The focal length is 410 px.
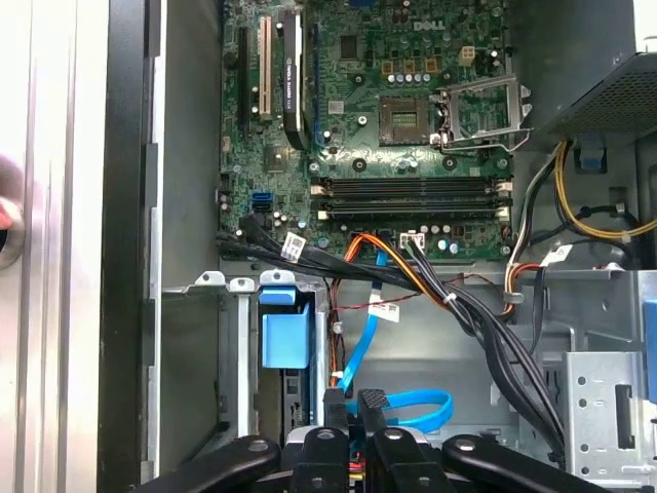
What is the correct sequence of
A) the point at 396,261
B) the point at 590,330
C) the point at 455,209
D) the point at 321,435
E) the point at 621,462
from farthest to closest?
the point at 455,209, the point at 396,261, the point at 590,330, the point at 621,462, the point at 321,435

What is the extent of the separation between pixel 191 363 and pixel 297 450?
203 millimetres

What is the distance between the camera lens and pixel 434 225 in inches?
13.02

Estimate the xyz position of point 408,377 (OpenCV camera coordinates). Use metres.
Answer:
(0.070, 0.108, 0.349)

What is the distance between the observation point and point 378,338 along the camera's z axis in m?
0.353

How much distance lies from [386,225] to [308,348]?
15.6cm

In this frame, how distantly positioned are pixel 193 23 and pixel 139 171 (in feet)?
0.499

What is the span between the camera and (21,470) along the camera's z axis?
0.369 metres

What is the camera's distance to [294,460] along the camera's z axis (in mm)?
106

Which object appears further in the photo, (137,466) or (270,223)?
(270,223)

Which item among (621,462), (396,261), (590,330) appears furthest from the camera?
(396,261)

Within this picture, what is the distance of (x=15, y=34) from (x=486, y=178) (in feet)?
1.524

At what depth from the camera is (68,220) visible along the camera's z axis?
0.380 m

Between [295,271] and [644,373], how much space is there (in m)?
0.199

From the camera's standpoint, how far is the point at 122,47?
0.196 meters

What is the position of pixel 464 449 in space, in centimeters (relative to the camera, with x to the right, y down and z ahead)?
(3.7, 5.2, 10.7)

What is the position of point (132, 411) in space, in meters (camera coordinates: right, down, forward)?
(-0.089, 0.074, 0.187)

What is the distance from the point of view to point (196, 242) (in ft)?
0.953

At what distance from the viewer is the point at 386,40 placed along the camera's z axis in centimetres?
34.9

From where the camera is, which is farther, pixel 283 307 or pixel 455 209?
pixel 455 209

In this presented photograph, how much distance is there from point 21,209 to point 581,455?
0.471 m

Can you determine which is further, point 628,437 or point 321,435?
point 628,437

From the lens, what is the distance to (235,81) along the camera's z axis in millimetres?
355
